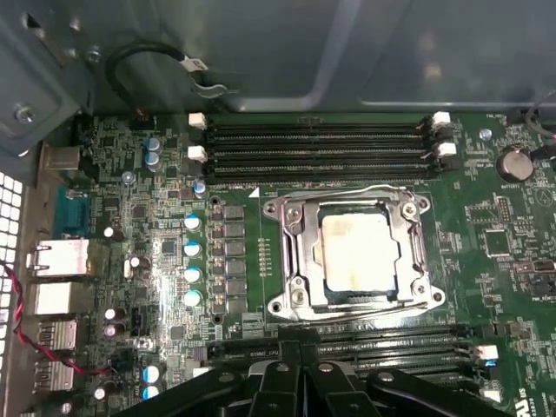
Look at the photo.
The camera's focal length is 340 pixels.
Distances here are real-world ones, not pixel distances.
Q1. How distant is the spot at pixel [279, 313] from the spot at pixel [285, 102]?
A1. about 5.1 inches

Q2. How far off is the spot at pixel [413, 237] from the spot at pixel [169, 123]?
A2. about 6.4 inches

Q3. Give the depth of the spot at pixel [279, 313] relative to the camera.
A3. about 7.5 inches

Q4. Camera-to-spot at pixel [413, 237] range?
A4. about 8.0 inches

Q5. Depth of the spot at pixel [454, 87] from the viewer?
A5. about 8.1 inches

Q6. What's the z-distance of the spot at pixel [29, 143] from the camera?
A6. about 6.0 inches

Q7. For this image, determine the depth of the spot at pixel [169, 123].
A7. about 8.4 inches

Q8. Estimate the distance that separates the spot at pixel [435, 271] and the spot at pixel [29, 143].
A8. about 8.8 inches

